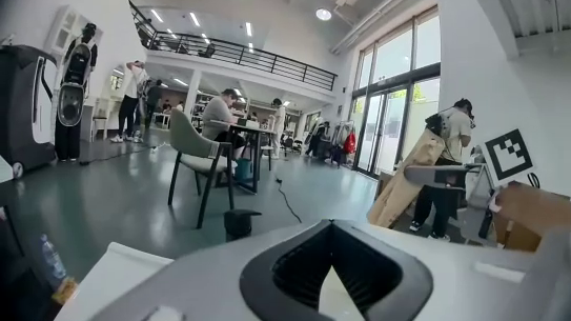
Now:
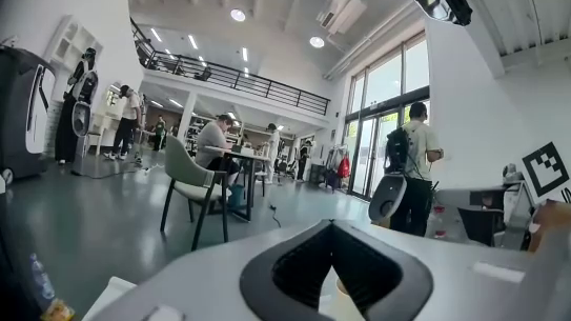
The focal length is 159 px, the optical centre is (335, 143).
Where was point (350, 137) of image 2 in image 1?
[357, 113]
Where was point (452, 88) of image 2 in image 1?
[464, 67]
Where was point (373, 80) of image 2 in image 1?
[382, 55]
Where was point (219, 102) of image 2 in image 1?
[224, 79]
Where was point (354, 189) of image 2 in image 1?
[359, 165]
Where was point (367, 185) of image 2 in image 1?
[372, 162]
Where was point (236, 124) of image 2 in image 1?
[241, 100]
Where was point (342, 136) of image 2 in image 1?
[348, 112]
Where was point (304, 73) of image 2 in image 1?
[310, 47]
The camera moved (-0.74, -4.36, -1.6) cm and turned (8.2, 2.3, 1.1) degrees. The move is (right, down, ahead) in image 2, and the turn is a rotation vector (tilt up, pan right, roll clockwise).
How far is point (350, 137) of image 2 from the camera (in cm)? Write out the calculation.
Match in image 1: (357, 113)
Lens distortion: small
Corrected for the turn = (357, 113) rotated by (-8.2, -2.3, -1.1) degrees = (350, 136)
Disparity in y = 136 − 137 = -1 px, too small to triangulate
Estimated depth ≈ 524.0 cm
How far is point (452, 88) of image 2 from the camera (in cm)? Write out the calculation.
Match in image 1: (464, 67)
Lens distortion: too large to triangulate
Estimated depth ≈ 222.9 cm
